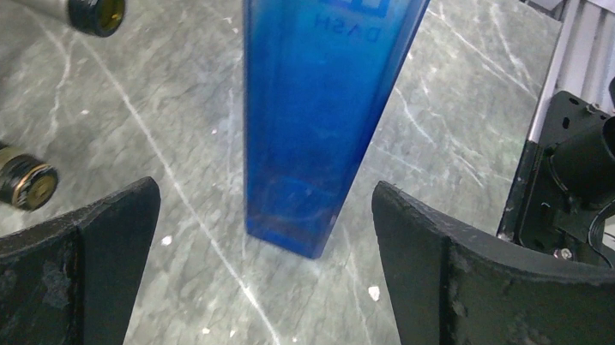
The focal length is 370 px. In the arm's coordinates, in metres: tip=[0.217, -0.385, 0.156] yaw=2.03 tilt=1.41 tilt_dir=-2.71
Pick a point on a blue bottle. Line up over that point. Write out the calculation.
Blue bottle: at (328, 82)
Going straight down, the gripper lands at: (239, 264)
Gap right in the picture ≈ 0.021 m
Gap up in the picture ≈ 0.036 m
Picture right, in the arm's axes = (cos(yaw), sin(yaw)) = (cos(2.03), sin(2.03)) = (-0.443, 0.896)
Picture up, in the arm's axes = (-sin(yaw), cos(yaw)) = (-0.896, -0.443)
Move = gap right × picture right + gap up × picture up = 0.021 × (-0.443, 0.896) + 0.036 × (-0.896, -0.443) = (-0.042, 0.003) m
New position = tip + move = (0.217, -0.385) + (-0.042, 0.003) = (0.175, -0.382) m
Distance to move = √((-0.042)² + 0.003²) = 0.042 m
Lined up before moving (within 0.02 m)? 0.042 ≥ 0.02, so no
